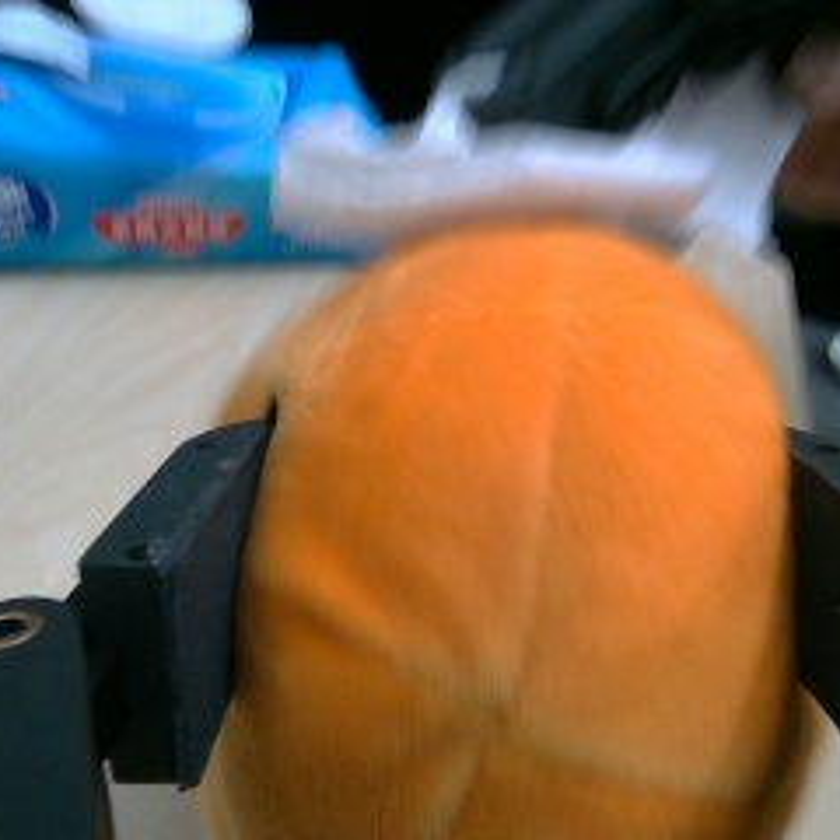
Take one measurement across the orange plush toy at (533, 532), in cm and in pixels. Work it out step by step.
Actual size: about 5.8 cm
Endpoints: (253, 532), (785, 532)
Size in the image = 785 - 253 = 532 px
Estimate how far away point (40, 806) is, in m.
0.05
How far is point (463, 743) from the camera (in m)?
0.07
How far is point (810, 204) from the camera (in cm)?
19.1
